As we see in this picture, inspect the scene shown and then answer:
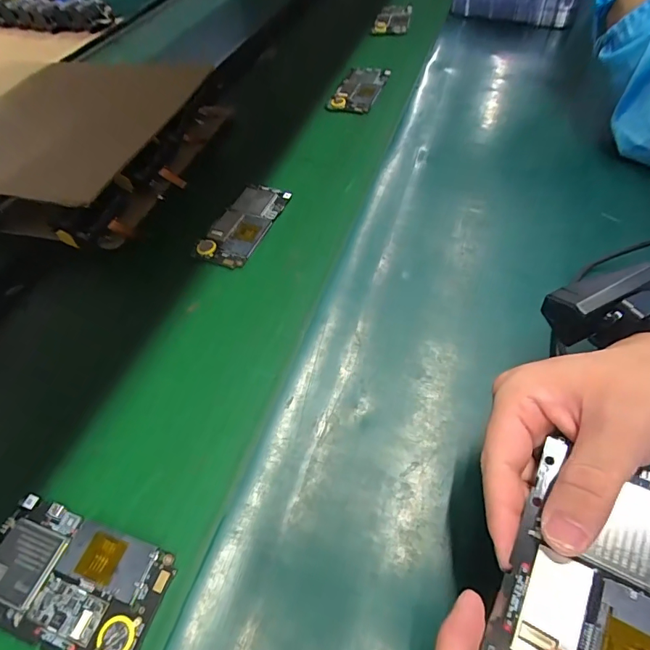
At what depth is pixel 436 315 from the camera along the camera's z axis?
36.1 centimetres

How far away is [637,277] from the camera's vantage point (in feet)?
0.853

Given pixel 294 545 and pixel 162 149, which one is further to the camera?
pixel 162 149

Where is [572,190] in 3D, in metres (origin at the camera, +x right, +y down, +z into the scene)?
(0.270, -0.147, 0.455)

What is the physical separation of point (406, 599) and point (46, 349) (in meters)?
0.614

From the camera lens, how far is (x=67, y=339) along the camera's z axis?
2.085 feet

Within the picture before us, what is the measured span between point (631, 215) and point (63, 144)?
2.107 feet

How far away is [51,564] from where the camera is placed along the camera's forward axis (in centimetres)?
26.1

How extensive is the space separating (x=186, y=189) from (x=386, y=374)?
1.139 ft

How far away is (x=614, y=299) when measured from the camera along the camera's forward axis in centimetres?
25.3

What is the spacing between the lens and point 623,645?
0.165 meters

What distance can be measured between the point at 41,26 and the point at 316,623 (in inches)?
47.23

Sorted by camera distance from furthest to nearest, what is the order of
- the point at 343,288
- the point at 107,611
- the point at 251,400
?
the point at 343,288, the point at 251,400, the point at 107,611

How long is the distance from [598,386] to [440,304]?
0.175 m

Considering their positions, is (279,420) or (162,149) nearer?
(279,420)

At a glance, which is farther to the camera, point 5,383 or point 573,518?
point 5,383

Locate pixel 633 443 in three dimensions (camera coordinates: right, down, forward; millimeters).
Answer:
(137, 53, 185)

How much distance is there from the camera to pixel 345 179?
0.500m

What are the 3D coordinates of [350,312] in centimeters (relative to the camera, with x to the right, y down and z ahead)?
(2.2, -1.1, 35.9)

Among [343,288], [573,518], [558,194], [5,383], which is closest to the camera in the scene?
[573,518]

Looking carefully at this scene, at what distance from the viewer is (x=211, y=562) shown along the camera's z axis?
0.254 meters

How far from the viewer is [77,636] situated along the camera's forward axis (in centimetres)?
23.9

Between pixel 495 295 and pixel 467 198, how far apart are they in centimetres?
13.6
